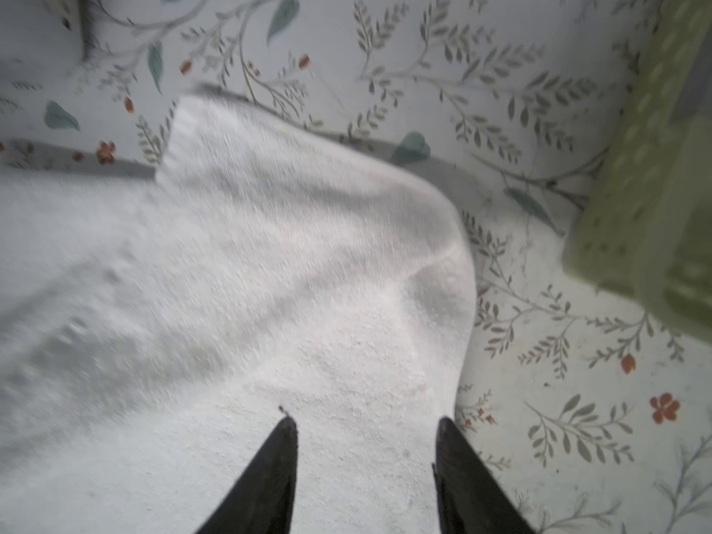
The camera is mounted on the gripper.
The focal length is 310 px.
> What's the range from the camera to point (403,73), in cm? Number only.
19.2
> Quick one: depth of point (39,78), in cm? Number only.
23.6
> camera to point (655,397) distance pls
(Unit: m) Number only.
0.179
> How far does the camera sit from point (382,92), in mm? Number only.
194
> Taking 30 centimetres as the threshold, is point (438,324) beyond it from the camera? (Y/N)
N
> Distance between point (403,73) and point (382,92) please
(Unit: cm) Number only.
1.7
